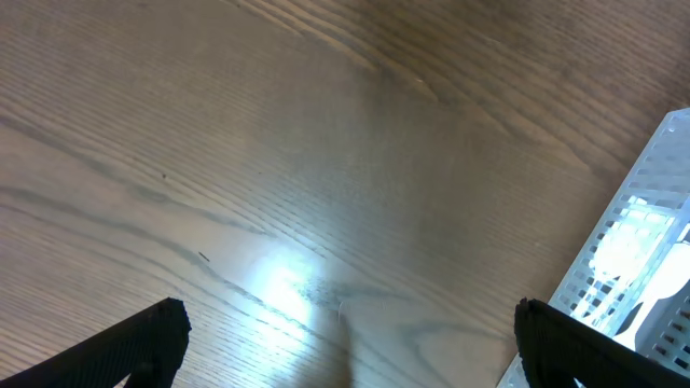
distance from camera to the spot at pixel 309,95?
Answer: 32 cm
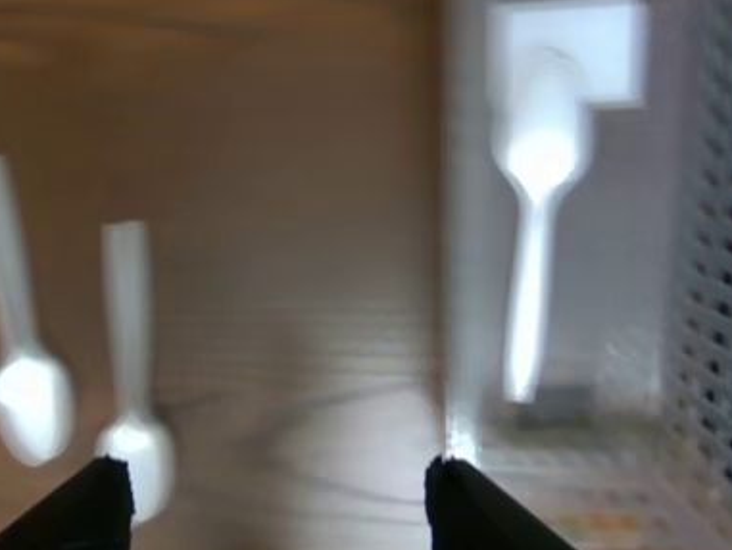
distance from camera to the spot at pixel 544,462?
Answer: 34 cm
